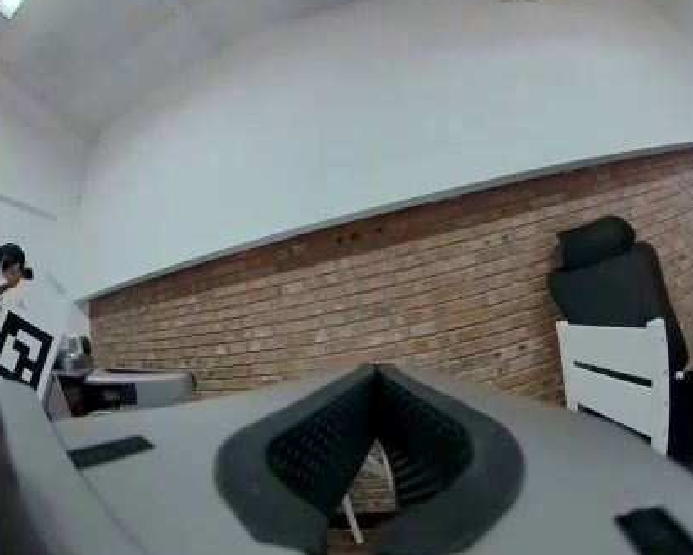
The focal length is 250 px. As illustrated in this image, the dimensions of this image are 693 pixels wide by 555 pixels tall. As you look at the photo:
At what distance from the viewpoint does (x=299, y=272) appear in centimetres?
118.9

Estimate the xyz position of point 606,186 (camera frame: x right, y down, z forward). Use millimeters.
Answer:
(1230, -401, 797)

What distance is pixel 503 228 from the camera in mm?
944

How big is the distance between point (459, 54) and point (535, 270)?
1.16 meters

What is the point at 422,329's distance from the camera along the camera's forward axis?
1003 millimetres

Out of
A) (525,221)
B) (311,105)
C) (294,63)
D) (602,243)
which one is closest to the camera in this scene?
(602,243)

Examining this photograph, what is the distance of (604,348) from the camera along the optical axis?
406 mm

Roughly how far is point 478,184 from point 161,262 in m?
1.65

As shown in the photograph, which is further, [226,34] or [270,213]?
[226,34]

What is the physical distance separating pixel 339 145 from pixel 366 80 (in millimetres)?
422

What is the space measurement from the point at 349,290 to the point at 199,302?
0.86 m

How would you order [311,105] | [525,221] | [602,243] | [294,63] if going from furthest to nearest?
[294,63]
[311,105]
[525,221]
[602,243]

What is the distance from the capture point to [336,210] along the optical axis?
1.03 meters

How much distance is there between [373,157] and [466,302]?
2.374 ft

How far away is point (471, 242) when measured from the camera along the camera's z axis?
3.215ft

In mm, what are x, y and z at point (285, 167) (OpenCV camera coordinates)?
(-294, -504, 1124)

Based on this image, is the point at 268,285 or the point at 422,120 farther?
the point at 268,285

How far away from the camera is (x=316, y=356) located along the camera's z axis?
1.12 meters

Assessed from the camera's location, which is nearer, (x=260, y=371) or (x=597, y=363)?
(x=597, y=363)

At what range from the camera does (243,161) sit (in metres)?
1.20

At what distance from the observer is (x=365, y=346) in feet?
3.49

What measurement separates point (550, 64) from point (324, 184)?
1.36 m

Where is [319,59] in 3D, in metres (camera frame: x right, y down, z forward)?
(-0.196, -1.235, 1.168)
